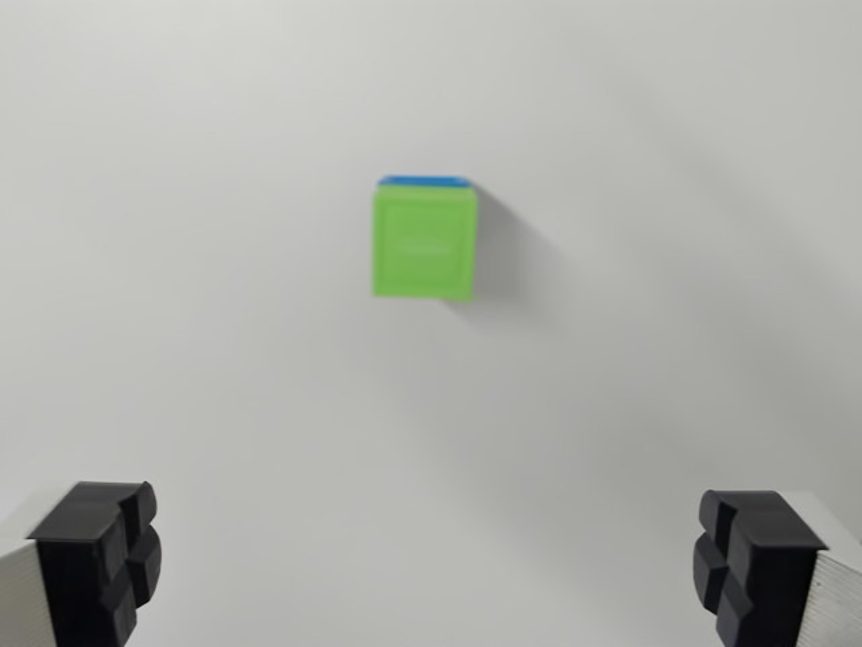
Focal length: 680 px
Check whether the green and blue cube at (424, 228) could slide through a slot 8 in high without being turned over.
yes

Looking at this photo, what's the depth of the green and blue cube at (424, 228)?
14.0 in

